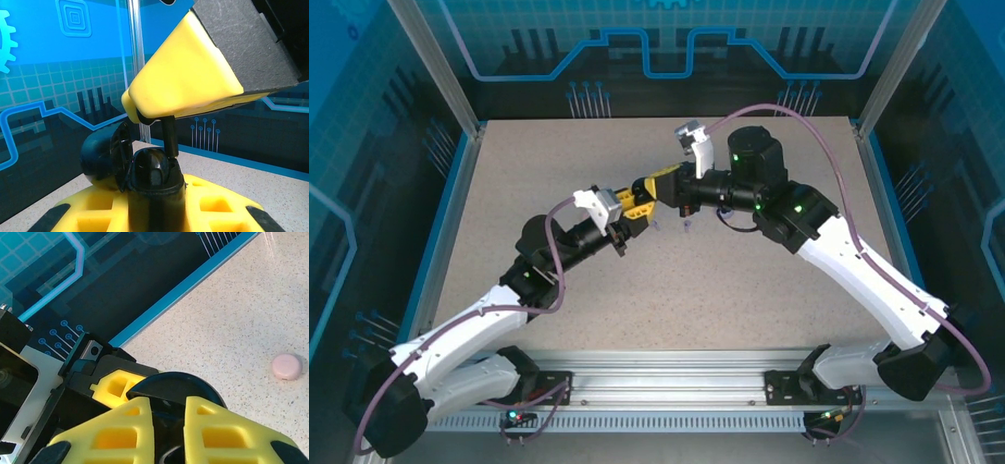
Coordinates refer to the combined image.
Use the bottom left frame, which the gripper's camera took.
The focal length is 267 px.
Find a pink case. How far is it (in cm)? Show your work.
Position in the image: (287, 367)
Edge pixels: (287, 353), (287, 379)
Size in the image = 379 - 353 = 26 px
True size ≈ 4.6 cm
Distance = focal length × true size / size in the image = 267 × 4.6 / 26 = 47.2 cm
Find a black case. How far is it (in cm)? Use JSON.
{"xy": [175, 385], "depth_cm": 11.0}
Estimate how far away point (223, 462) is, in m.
0.057
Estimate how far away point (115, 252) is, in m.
0.678
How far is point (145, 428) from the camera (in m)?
0.069
